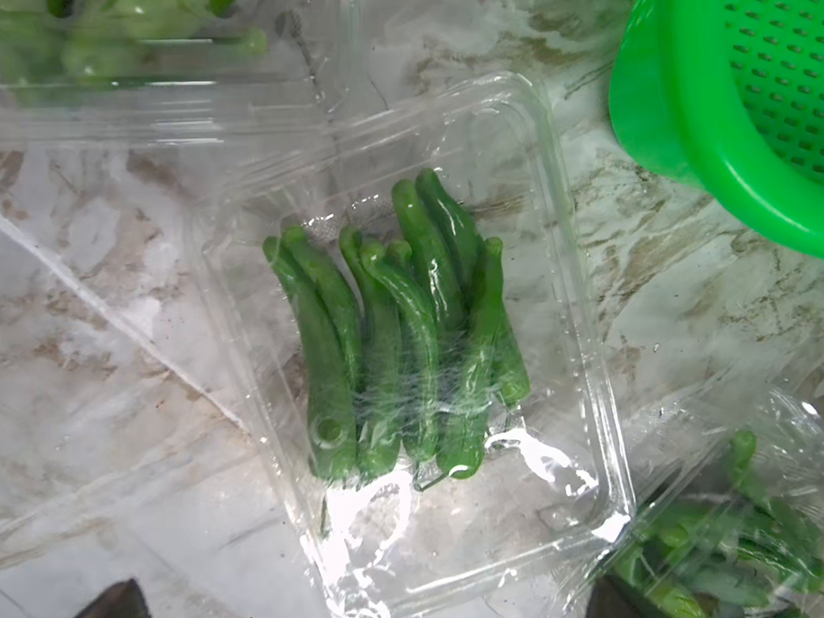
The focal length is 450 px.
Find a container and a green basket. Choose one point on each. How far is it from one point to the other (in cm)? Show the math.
Container: pixel (406, 549), depth ≈ 24.5 cm
Green basket: pixel (818, 81), depth ≈ 20.9 cm
Offset across the image ≈ 28.8 cm
Depth offset = 24.5 − 20.9 = 3.6 cm
Distance = √(offset across the image² + depth offset²) = √(28.8² + 3.6²) = 29.0 cm
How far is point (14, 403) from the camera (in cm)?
22.0
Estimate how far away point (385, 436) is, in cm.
19.1
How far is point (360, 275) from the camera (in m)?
0.195
